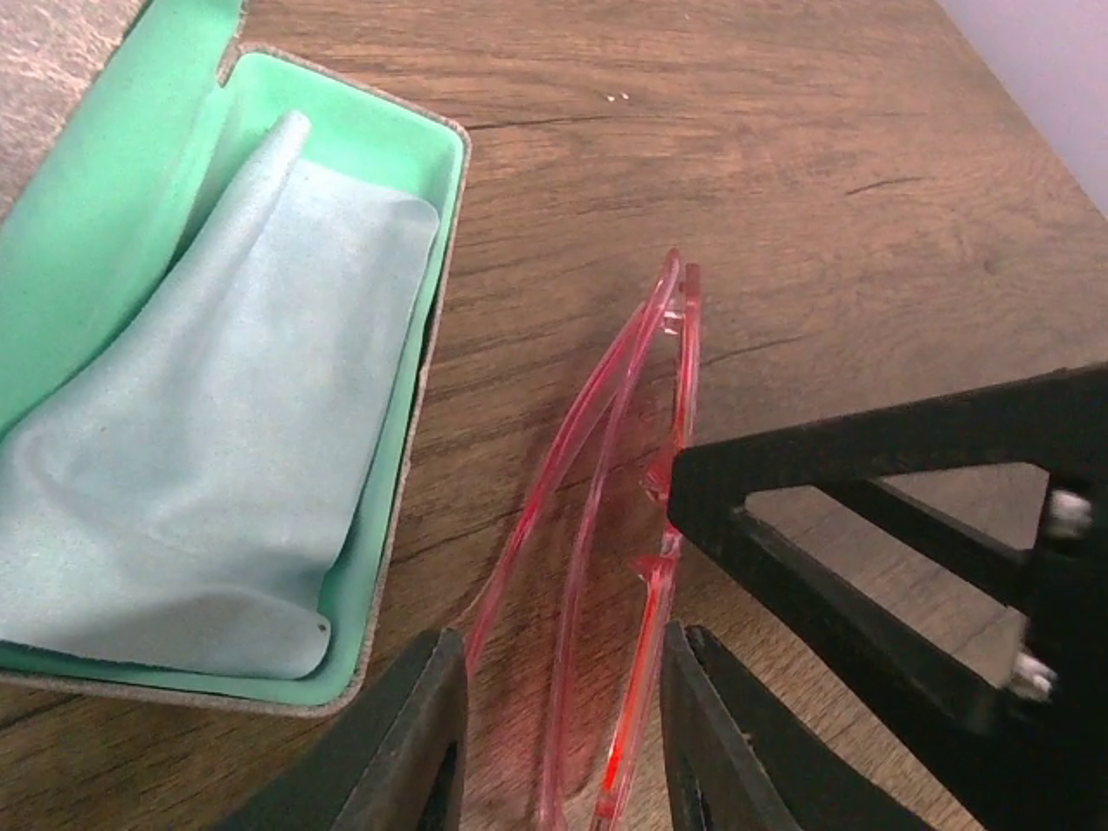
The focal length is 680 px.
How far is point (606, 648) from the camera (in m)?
0.17
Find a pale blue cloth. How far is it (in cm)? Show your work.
Position in the image: (182, 485)
Opposite edges: (93, 362), (376, 437)
Span in the image = sqrt((376 - 93)^2 + (437 - 362)^2) = 293 px
Actual span: about 5.6 cm
Distance = focal length * actual span / span in the image = 680 * 5.6 / 293 = 13.0 cm
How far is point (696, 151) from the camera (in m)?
0.27
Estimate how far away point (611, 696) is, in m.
0.16
